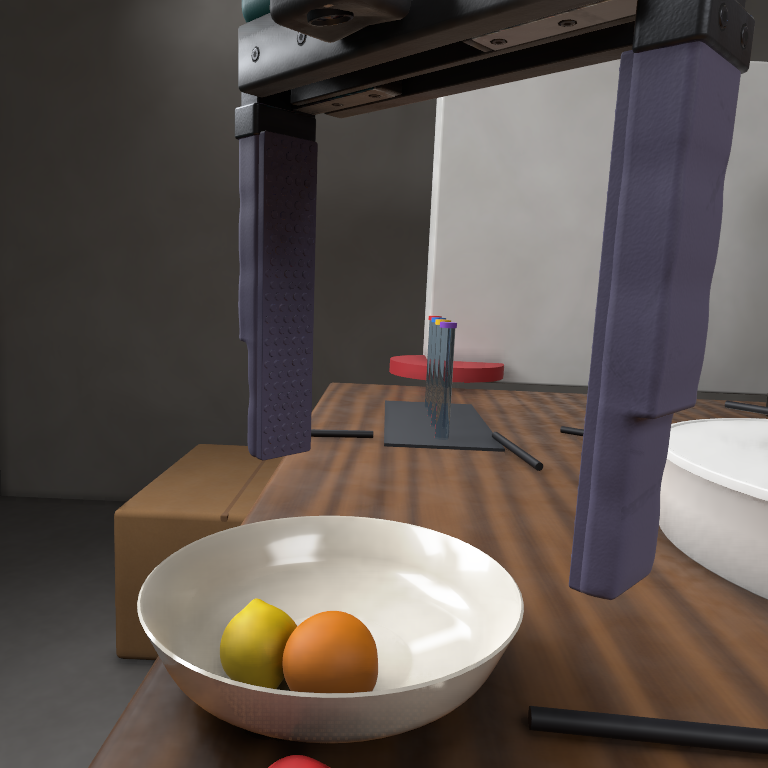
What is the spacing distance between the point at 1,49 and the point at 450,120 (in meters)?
2.19

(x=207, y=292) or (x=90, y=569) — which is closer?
(x=90, y=569)

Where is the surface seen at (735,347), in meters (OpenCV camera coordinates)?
(0.930, -0.097, 1.683)

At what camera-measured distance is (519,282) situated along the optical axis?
5.452 feet

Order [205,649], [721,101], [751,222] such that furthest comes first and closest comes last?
[751,222]
[205,649]
[721,101]

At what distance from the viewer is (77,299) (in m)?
2.81

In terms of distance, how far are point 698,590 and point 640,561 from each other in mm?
429

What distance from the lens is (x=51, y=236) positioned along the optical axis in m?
2.77

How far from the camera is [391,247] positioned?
2.77 meters

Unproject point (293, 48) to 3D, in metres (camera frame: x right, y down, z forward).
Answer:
(-0.027, -0.100, 0.189)

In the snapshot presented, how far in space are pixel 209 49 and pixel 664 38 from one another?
2966 millimetres

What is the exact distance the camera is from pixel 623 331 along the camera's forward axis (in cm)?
13.6

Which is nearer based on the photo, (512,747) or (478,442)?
(512,747)

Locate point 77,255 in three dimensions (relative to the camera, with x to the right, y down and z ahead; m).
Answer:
(-1.339, -0.561, 2.779)

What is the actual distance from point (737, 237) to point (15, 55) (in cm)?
284.0

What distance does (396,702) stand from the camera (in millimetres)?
280

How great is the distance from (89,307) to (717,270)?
2458 mm

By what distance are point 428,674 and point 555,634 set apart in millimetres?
116

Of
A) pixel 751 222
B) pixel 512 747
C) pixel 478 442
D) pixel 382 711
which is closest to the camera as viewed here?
pixel 382 711

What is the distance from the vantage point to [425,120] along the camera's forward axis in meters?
2.69

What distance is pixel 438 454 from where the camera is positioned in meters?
0.91

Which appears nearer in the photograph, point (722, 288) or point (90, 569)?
point (722, 288)

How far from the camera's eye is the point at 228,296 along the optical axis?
2.80m
